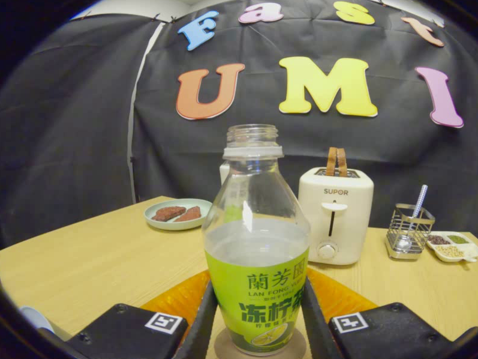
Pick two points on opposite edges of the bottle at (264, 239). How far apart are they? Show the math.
True size ≈ 5.6 cm
Edges: (203, 239), (308, 239)
Size in the image = 308 − 203 = 105 px
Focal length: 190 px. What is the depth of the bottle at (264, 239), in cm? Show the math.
Depth = focal length × true size / size in the image = 190 × 5.6 / 105 = 10.1 cm
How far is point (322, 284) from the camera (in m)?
0.109
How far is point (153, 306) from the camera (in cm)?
7.6
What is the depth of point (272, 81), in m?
0.586
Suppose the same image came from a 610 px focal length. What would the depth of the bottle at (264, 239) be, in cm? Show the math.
Depth = focal length × true size / size in the image = 610 × 5.6 / 105 = 32.5 cm
